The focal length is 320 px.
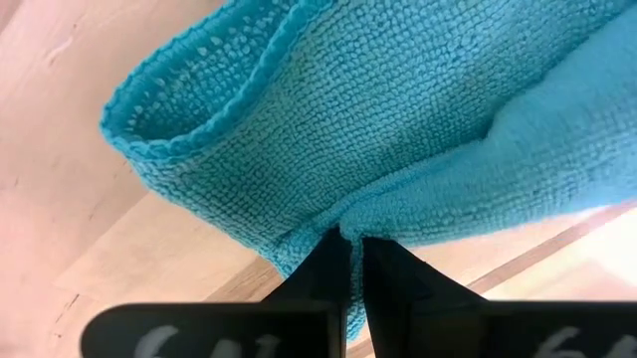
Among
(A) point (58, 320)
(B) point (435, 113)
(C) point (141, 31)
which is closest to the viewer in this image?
(C) point (141, 31)

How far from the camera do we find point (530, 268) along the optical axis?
14.5 centimetres

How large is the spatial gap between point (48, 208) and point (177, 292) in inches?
1.98

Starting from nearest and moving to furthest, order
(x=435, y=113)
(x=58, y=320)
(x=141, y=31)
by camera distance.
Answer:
(x=141, y=31) → (x=435, y=113) → (x=58, y=320)

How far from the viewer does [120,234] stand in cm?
9.8

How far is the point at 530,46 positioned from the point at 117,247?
0.443 ft

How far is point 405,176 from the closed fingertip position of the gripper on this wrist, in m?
0.03

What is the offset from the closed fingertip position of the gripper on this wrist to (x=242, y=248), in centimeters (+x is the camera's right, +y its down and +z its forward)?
(-3.7, 0.3, 0.1)

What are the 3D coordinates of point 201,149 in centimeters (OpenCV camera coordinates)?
(-3.1, -0.8, 8.3)

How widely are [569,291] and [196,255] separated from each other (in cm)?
18.3

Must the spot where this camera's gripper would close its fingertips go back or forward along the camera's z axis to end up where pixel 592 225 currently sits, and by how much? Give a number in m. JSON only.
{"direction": "forward", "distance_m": 0.025}

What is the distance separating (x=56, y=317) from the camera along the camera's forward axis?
0.12 meters

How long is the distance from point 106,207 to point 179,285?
0.04m

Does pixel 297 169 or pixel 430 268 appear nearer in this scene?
pixel 430 268

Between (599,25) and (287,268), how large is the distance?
4.57 inches

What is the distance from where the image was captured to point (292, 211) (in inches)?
4.07

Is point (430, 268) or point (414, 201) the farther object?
point (414, 201)

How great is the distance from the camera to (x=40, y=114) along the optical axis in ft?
0.24

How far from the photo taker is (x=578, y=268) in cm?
15.2

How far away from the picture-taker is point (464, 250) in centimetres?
13.1

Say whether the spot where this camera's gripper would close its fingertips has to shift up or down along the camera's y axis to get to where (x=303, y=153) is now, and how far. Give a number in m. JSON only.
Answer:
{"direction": "up", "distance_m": 0.027}

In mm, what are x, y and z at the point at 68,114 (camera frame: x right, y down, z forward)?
(-59, -16, 75)

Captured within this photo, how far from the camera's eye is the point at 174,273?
4.38 inches

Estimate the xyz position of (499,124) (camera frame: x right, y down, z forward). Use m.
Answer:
(0.053, -0.017, 0.096)

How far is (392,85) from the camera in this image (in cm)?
8.7

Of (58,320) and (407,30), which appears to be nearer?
(407,30)

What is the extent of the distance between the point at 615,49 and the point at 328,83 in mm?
76
